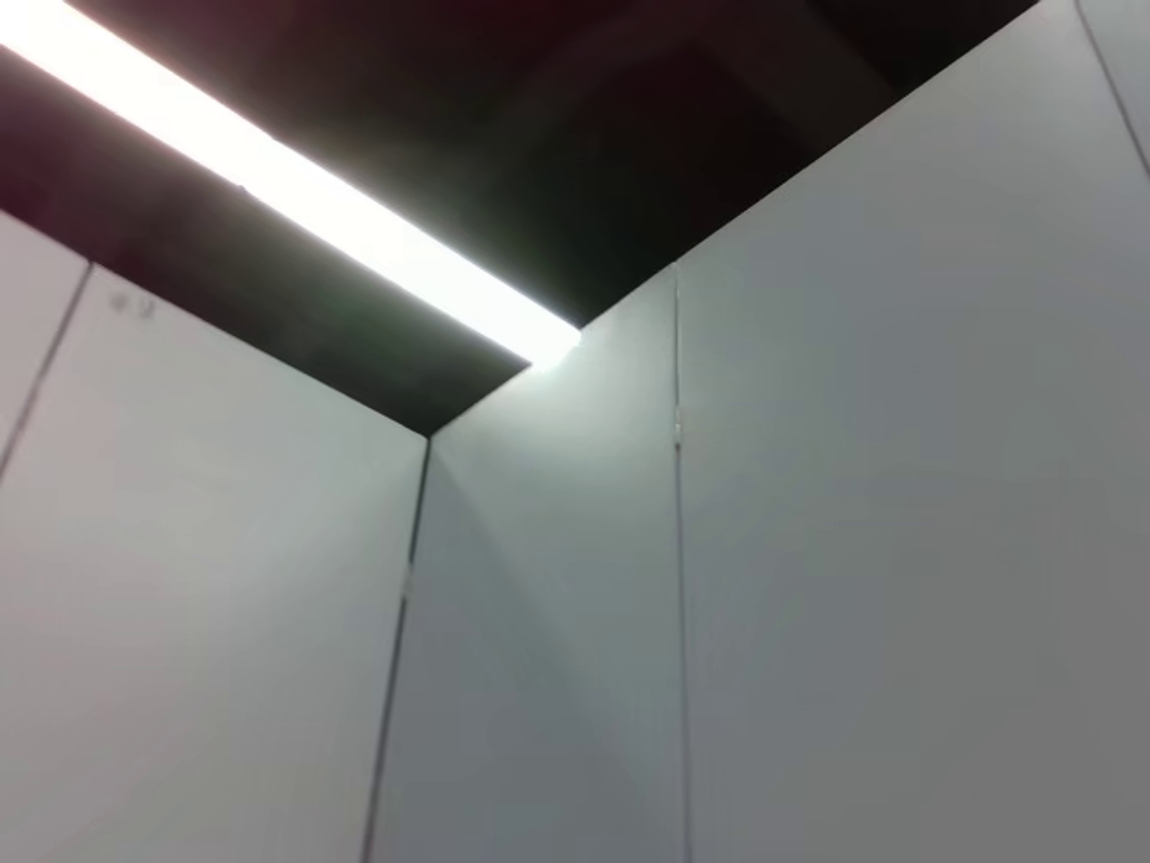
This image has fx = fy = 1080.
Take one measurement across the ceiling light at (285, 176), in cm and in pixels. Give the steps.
Actual size ≈ 6.0 cm
Edges: (268, 205), (298, 156)
Apparent size = √((298 − 268)² + (205 − 156)²) = 57 px
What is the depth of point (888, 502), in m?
0.708
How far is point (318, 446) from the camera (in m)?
1.173
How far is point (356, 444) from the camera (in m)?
1.217
